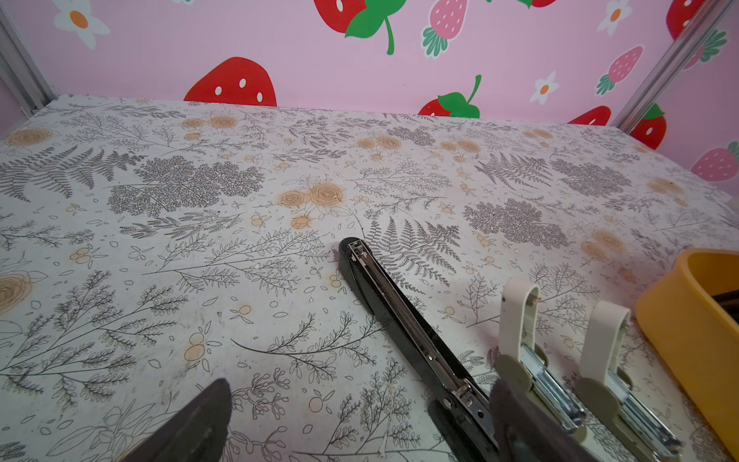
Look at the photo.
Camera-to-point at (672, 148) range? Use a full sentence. The point at (672, 148) lies at roughly 63.2cm from the camera.
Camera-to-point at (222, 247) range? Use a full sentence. The point at (222, 247) lies at roughly 25.1cm from the camera.
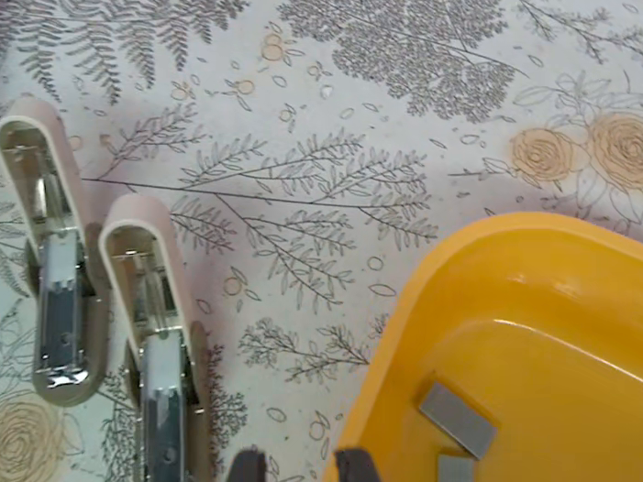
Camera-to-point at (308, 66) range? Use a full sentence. The point at (308, 66) lies at roughly 30.9cm from the camera.
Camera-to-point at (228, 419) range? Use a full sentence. The point at (228, 419) lies at roughly 25.3cm from the camera.
